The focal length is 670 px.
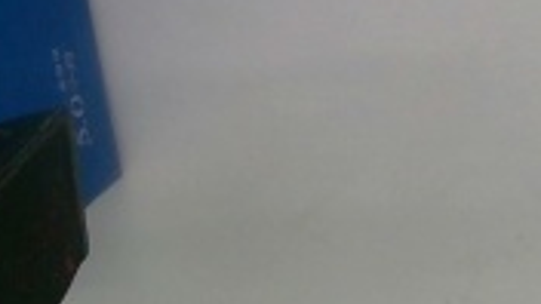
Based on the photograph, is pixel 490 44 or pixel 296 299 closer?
pixel 490 44

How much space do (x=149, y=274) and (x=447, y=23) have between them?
14.8 centimetres

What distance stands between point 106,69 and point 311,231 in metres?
0.097

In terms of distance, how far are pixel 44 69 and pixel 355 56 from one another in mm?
103

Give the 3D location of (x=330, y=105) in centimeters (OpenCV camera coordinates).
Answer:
(2.2, -1.7, 24.0)

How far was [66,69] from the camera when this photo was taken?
8.43 inches

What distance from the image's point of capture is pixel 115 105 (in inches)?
9.81

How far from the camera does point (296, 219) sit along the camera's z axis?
0.833 feet

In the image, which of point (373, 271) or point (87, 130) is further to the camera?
point (373, 271)

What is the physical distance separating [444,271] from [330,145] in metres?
0.065

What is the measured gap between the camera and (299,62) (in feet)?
0.778

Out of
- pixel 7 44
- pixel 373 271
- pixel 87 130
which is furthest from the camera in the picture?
pixel 373 271

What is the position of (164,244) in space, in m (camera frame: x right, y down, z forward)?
(-0.040, 0.035, 0.262)

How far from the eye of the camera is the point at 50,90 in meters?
0.203

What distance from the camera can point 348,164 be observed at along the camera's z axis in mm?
246

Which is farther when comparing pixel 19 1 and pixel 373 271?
pixel 373 271

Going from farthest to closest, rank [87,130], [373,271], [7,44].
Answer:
[373,271]
[87,130]
[7,44]

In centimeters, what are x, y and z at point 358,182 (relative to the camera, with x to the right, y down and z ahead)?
(3.3, 1.1, 24.7)

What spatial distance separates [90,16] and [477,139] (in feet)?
0.479

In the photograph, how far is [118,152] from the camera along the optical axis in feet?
0.832

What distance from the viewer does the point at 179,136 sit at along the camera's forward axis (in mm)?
250

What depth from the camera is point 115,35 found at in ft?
0.793
